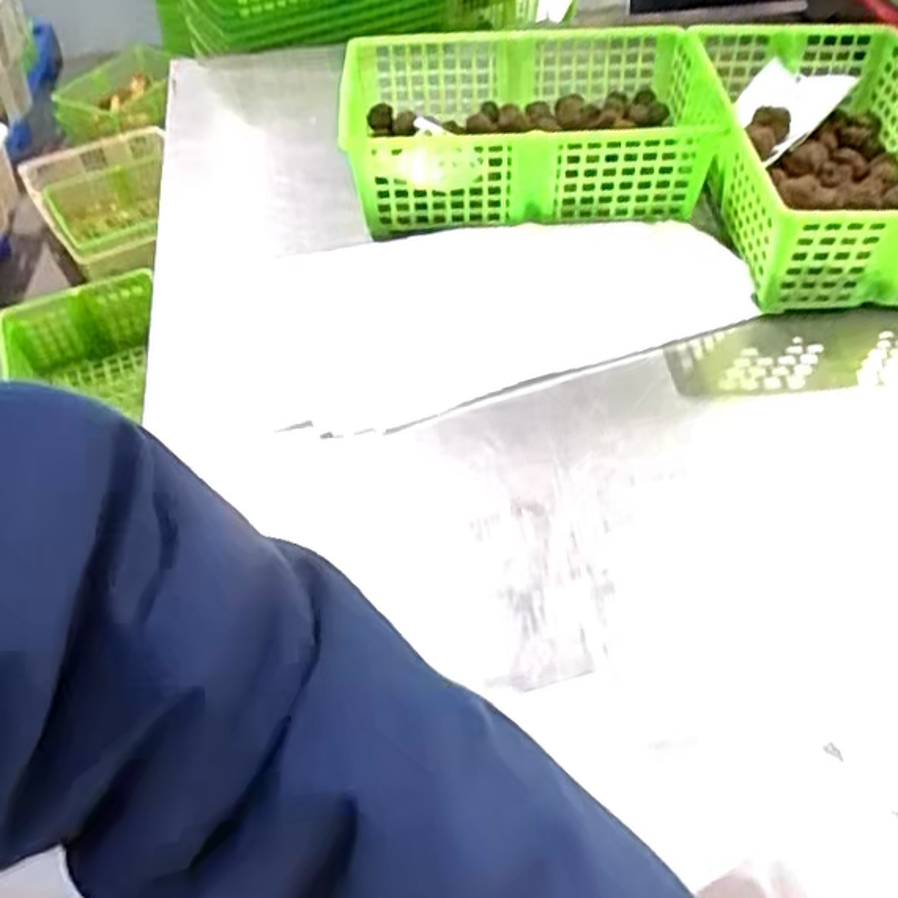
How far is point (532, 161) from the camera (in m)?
0.83
